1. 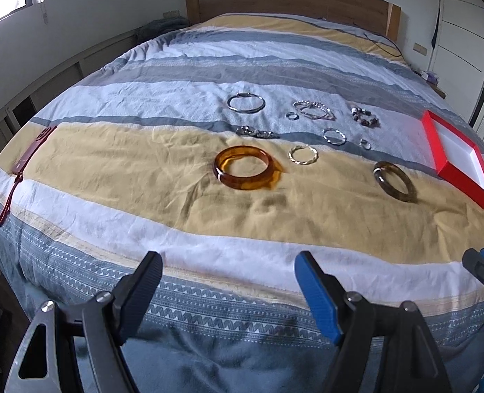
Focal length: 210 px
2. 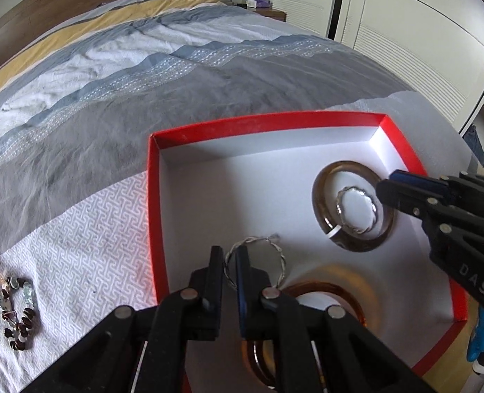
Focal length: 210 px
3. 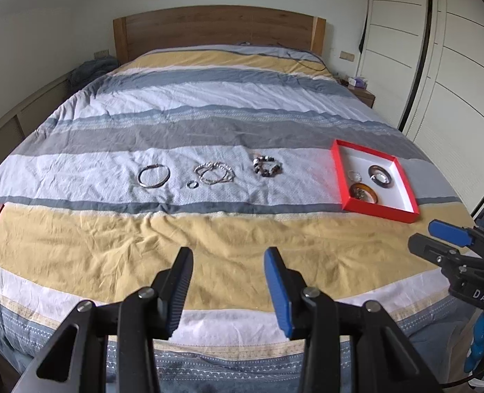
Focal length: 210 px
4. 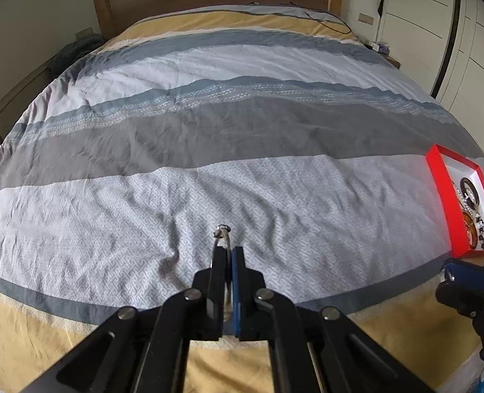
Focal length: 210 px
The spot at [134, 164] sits 27.6 cm from the camera.
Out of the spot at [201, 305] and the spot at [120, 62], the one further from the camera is the spot at [120, 62].
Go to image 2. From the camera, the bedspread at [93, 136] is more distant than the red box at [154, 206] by 7.5 cm.
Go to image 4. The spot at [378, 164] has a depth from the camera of 28.2 cm.
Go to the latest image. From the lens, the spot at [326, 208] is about 23.6 cm away.
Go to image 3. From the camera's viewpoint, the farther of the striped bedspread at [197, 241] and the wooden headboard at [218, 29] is the wooden headboard.
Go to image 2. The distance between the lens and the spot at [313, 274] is 12.6 cm.
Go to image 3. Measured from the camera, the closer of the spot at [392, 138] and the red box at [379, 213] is the red box at [379, 213].
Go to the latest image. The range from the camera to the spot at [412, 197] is 24.7 cm.
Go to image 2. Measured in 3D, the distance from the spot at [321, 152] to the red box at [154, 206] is 13.8 cm.
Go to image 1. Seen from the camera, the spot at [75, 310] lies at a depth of 5.5 cm.
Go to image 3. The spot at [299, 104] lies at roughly 75.6 cm from the camera.
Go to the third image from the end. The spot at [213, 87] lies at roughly 22.2 cm from the camera.
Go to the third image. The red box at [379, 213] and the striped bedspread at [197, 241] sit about 36.3 cm from each other.
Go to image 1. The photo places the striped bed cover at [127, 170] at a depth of 26.3 cm.
